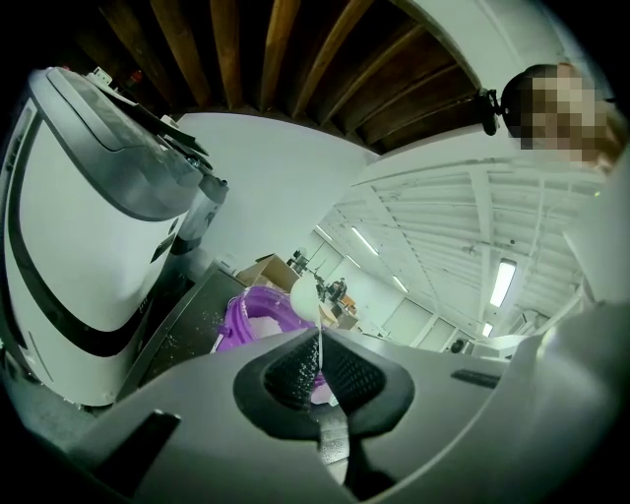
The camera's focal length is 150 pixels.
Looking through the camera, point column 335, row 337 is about 9.4cm away.
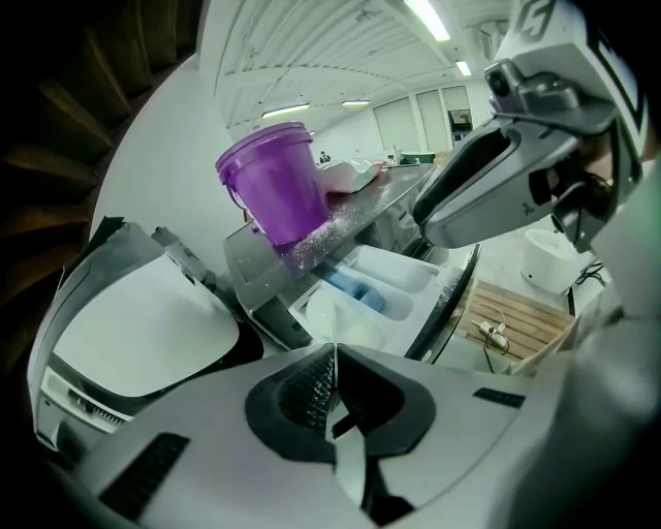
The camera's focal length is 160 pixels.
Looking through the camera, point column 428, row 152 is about 384.0cm away.
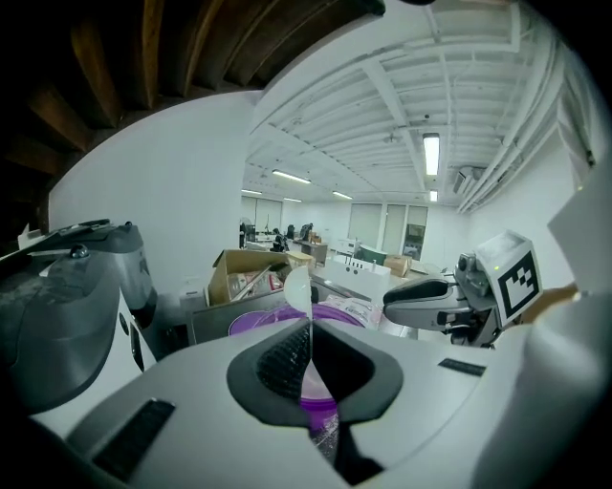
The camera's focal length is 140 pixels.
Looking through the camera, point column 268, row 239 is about 536.6cm away.
